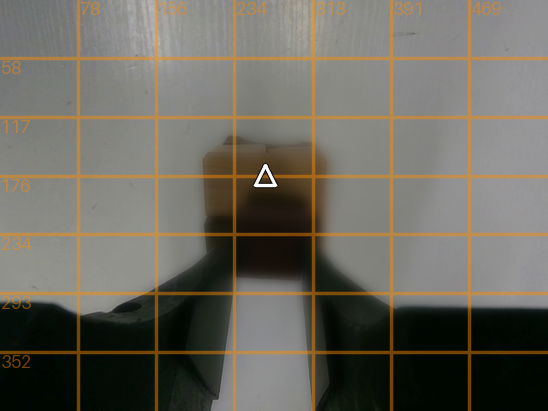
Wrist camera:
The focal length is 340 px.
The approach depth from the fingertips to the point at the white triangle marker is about 1.3 inches.
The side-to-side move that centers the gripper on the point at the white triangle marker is 0.1 inches to the left.
